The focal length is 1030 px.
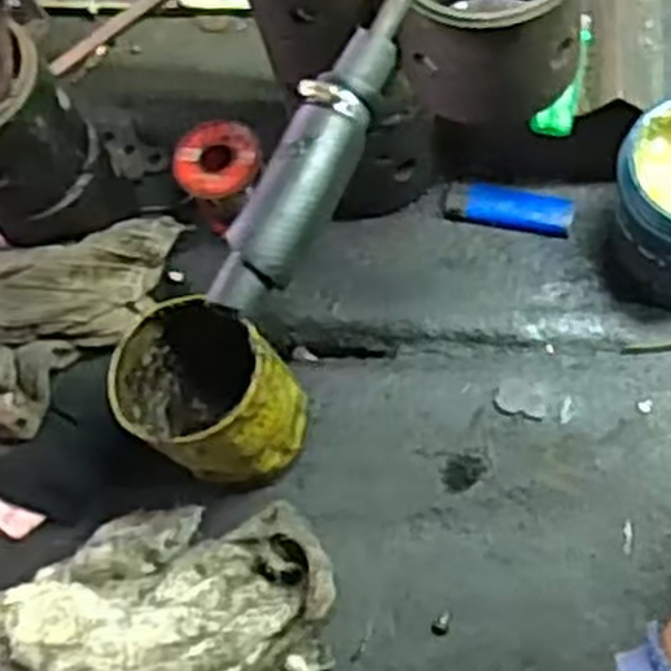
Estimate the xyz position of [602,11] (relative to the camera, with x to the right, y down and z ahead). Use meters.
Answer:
(0.157, -0.192, 0.581)

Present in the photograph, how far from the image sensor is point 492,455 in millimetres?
592

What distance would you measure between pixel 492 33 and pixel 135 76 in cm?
37.7

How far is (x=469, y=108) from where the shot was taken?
0.482 meters

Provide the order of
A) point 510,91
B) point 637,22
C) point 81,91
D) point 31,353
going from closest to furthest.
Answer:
point 510,91 → point 637,22 → point 31,353 → point 81,91

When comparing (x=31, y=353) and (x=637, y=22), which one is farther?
(x=31, y=353)

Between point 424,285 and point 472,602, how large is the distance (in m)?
0.187

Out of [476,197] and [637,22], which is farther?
[476,197]

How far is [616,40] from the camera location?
568 millimetres

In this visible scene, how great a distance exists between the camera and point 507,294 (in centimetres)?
62.1

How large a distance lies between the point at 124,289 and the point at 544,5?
1.078 feet

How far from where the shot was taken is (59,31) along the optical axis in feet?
2.492

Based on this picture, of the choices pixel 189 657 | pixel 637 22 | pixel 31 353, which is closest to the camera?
pixel 189 657

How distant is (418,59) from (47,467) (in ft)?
1.081

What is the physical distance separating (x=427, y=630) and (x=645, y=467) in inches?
5.76

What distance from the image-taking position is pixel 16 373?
63.8cm

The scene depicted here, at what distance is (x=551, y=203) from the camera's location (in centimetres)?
62.8

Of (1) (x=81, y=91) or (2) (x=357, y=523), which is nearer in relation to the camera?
(2) (x=357, y=523)

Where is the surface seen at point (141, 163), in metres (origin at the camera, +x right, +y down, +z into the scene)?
(-0.128, -0.116, 0.701)

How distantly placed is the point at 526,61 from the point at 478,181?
0.201m

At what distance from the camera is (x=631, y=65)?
0.562 metres

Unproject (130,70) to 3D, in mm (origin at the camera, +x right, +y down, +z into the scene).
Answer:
(-143, -187, 734)

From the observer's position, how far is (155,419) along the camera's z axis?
0.572 metres
